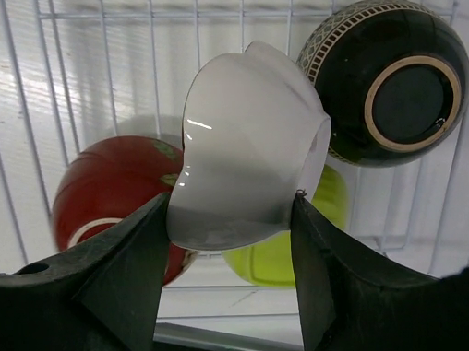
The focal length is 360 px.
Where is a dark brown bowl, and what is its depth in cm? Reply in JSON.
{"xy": [386, 63], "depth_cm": 19.1}
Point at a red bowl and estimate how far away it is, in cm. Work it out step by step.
Location: (115, 176)
Opposite edges: (52, 214), (169, 145)
Apparent size = √((169 − 52)² + (214 − 145)²) = 136 px
True size ≈ 8.7 cm
Depth = focal length × true size / apparent size = 360 × 8.7 / 136 = 23.0 cm
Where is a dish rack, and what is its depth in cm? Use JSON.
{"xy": [76, 42], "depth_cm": 25.9}
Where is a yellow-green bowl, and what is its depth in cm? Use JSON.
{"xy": [263, 263], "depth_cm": 25.6}
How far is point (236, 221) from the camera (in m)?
0.135
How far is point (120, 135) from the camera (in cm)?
25.8
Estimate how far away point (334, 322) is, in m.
0.075
